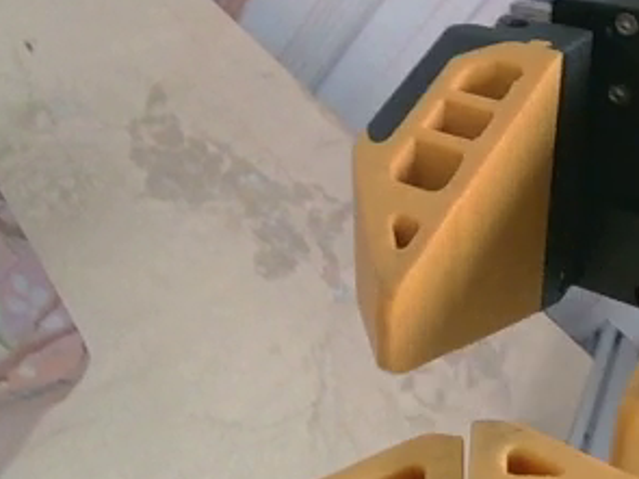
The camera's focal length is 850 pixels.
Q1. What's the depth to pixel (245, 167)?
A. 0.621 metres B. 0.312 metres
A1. A.

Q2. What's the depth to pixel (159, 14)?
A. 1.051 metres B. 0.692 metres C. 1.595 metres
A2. B.

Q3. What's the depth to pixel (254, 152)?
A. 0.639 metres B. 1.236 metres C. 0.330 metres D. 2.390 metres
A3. A.

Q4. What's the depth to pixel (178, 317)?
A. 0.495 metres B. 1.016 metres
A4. A.

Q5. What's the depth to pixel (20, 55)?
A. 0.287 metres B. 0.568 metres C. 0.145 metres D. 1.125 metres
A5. B.

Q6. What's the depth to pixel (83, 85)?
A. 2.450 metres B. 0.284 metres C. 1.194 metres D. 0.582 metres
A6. D.

